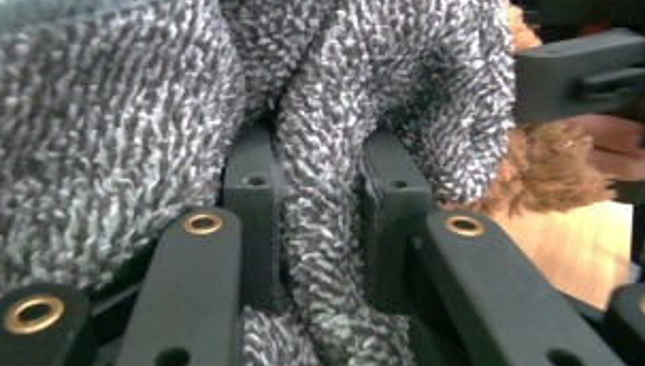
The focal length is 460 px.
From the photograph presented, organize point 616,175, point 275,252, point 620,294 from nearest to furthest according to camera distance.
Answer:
point 620,294 → point 275,252 → point 616,175

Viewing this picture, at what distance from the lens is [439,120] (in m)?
0.103

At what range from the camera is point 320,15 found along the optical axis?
0.098m

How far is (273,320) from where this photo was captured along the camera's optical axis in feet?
0.286

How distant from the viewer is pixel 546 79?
0.149 m

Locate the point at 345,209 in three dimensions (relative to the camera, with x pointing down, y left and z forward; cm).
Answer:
(0.5, -0.4, 9.1)

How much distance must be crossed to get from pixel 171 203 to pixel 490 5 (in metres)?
0.076

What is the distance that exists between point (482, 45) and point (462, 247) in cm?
4.8

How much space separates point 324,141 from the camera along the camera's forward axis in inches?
3.54

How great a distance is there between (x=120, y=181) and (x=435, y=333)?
6.0cm

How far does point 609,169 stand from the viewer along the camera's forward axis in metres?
0.217

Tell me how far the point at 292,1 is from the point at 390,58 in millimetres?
24

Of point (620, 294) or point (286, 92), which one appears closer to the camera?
point (620, 294)

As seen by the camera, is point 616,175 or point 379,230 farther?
point 616,175

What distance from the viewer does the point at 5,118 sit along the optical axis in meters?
0.066

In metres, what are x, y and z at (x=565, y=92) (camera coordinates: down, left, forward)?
(-0.029, -0.077, 0.153)

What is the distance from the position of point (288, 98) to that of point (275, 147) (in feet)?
0.034

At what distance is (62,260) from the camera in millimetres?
72

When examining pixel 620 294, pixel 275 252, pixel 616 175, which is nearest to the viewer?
pixel 620 294

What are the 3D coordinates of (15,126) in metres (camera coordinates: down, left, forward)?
(-0.009, 0.048, 0.068)

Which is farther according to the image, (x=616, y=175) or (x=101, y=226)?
(x=616, y=175)

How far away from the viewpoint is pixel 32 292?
6.1cm
